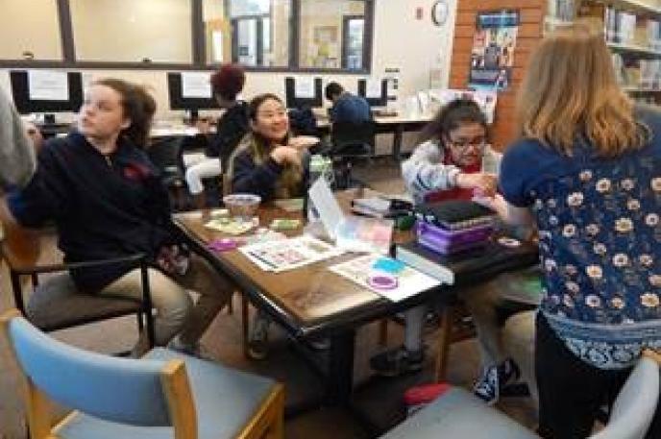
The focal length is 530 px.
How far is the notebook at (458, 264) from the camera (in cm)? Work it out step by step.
Edge pixels: (395, 257), (537, 258)
Physical span ~ 37.7 cm
Span in pixels = sqrt((537 - 395)**2 + (258 - 257)**2) = 142 px
Depth = focal length * physical span / span in pixels = 530 * 37.7 / 142 = 140.7 cm
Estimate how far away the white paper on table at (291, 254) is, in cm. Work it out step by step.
Edge pixels: (248, 259), (341, 249)
Physical span ~ 25.6 cm
Span in pixels = sqrt((341 - 248)**2 + (259 - 249)**2) = 94 px
Depth = focal length * physical span / span in pixels = 530 * 25.6 / 94 = 144.3 cm
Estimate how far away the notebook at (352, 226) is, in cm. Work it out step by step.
Edge pixels: (308, 199), (389, 251)
Physical span ~ 29.2 cm
Span in pixels = sqrt((389 - 308)**2 + (251 - 199)**2) = 96 px
Depth = focal length * physical span / span in pixels = 530 * 29.2 / 96 = 161.2 cm
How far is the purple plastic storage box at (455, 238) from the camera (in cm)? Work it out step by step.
Edge pixels: (415, 236), (492, 239)
Physical span ~ 20.4 cm
Span in pixels = sqrt((492 - 415)**2 + (239 - 236)**2) = 77 px
Depth = focal length * physical span / span in pixels = 530 * 20.4 / 77 = 140.4 cm
